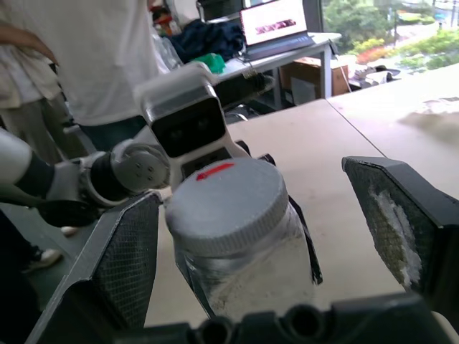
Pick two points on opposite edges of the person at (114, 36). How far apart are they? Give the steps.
True size ≈ 36.1 cm
Opposite edges: (58, 74), (148, 14)
Size in pixels = sqrt((148 - 58)^2 + (74 - 14)^2) = 108 px
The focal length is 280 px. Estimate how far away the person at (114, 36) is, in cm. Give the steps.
Distance from the camera = focal length * true size / size in pixels = 280 * 36.1 / 108 = 93.6 cm
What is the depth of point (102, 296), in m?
0.06
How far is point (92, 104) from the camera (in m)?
0.95
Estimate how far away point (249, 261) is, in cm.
8.6
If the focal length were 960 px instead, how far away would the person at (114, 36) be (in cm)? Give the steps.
Distance from the camera = focal length * true size / size in pixels = 960 * 36.1 / 108 = 320.9 cm
